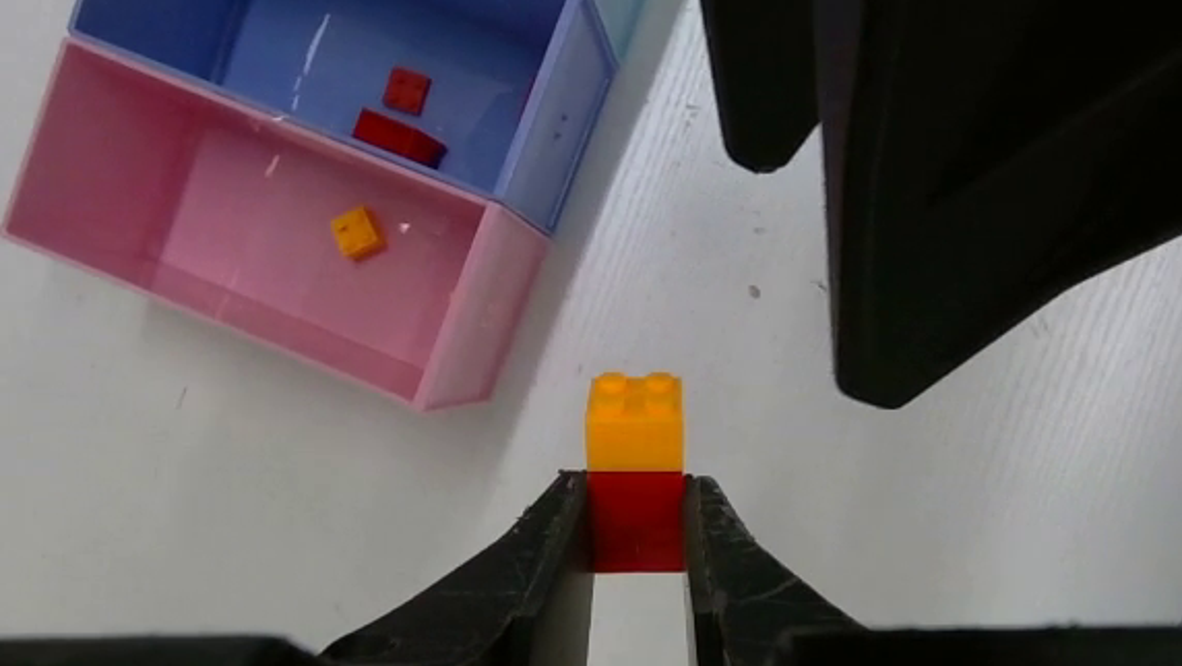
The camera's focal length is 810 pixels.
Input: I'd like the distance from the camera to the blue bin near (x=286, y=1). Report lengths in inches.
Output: 13.3 inches
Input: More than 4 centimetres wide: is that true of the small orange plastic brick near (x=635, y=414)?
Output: No
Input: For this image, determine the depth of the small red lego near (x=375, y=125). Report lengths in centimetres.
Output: 32.6 centimetres
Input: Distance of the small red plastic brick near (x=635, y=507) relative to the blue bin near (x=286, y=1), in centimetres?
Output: 31.6 centimetres
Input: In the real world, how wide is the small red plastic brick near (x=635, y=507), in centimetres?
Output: 1.3 centimetres
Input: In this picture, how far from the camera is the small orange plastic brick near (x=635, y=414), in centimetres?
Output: 13.3 centimetres
